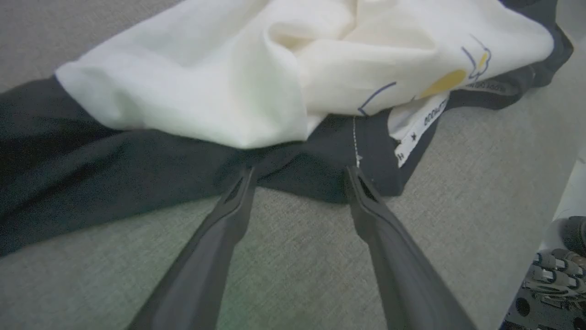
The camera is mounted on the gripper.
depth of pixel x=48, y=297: 89mm
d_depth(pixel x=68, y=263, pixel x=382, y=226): 21mm
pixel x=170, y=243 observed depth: 105mm
